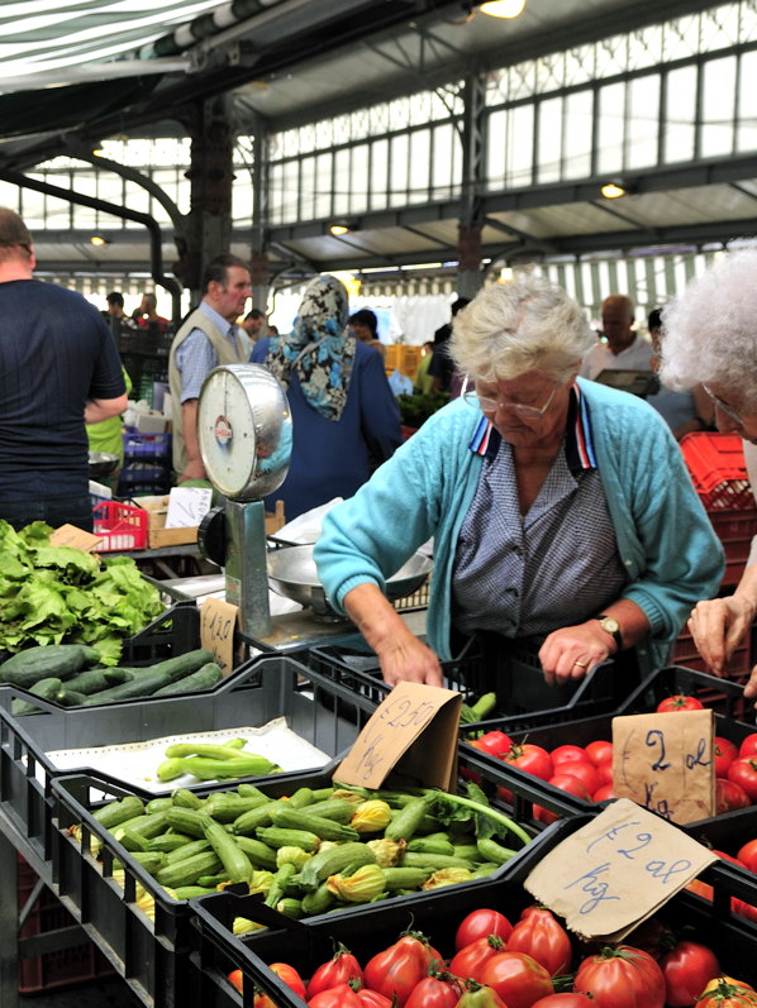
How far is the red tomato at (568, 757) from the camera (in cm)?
207.4
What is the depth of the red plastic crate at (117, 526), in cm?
447.7
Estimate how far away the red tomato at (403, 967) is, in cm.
141.9
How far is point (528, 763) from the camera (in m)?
2.047
